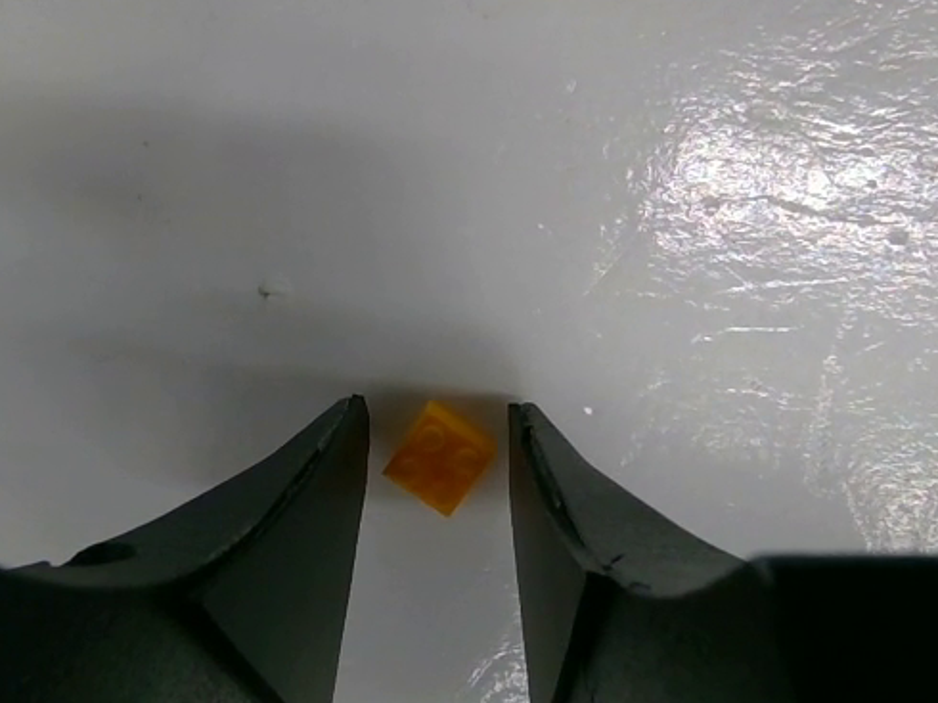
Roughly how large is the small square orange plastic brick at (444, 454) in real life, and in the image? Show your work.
Actual span ≈ 1.7 cm
Edge pixels: (417, 497), (466, 422)
Apparent span = √((466 - 417)² + (497 - 422)²) = 90 px
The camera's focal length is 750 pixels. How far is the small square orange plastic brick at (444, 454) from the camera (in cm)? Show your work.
Distance = focal length × actual span / apparent span = 750 × 1.7 / 90 = 14.2 cm
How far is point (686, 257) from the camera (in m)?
0.143
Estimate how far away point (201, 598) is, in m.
0.061
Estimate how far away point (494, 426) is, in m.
0.148
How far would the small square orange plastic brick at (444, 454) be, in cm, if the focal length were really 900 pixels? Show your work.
Distance = focal length × actual span / apparent span = 900 × 1.7 / 90 = 17.0 cm
